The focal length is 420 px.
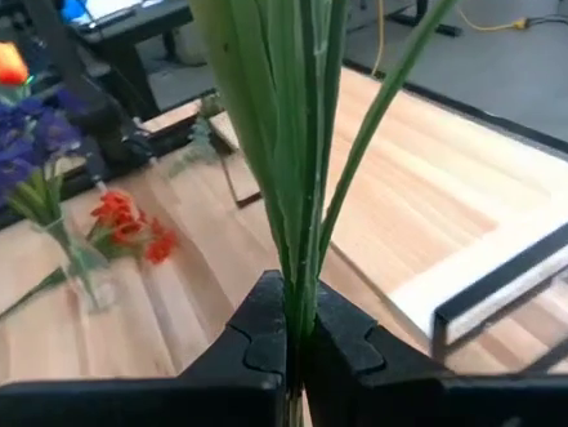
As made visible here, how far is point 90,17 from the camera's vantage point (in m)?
1.16

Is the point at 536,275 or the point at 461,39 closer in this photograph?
the point at 536,275

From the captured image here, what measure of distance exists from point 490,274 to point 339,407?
0.20 meters

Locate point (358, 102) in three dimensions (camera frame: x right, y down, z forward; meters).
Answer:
(0.086, -0.128, 0.488)

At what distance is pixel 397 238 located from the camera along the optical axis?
12.57 inches

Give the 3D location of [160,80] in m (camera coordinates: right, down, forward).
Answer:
(-1.044, -1.119, 3.450)

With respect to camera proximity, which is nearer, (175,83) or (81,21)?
(81,21)

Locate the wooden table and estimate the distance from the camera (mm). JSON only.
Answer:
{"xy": [429, 188], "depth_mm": 354}

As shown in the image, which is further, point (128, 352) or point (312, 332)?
point (128, 352)

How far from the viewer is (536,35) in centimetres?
275.6

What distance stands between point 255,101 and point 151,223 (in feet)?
1.96

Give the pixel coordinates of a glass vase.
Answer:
(81, 262)

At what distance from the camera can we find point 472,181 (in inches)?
13.81

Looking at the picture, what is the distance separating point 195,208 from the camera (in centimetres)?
65.0

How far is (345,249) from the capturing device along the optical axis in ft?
1.05

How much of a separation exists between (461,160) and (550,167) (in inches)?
2.58

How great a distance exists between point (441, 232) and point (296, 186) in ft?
0.86

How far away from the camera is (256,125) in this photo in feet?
0.26

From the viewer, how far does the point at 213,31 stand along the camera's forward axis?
73 mm
